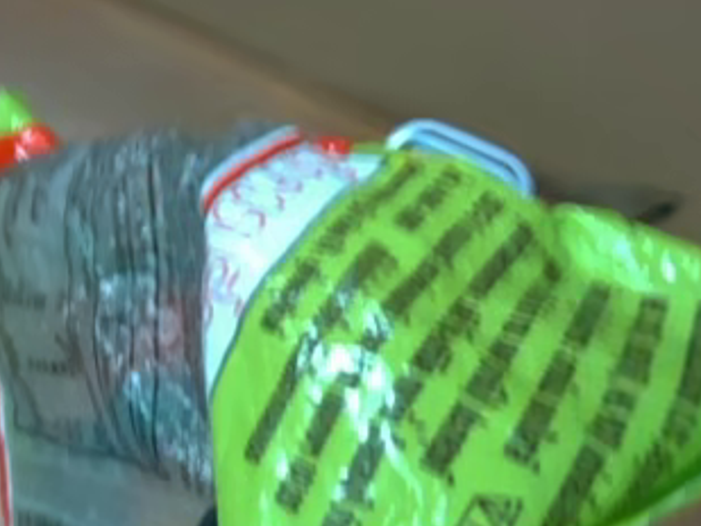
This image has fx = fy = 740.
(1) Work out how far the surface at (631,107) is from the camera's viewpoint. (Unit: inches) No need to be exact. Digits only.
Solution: 17
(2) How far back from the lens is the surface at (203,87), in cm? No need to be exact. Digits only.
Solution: 55
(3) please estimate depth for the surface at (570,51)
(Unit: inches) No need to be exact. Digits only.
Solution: 16
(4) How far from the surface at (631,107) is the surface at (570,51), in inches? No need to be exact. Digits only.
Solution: 2
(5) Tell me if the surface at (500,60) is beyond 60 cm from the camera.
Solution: no
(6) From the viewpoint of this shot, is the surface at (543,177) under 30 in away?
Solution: yes
